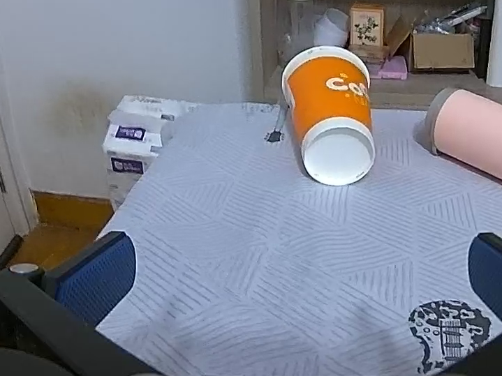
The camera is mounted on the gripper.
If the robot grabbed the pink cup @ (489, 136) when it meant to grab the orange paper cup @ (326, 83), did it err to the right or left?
Right.
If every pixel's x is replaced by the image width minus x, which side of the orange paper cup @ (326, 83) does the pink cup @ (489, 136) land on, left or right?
Left.
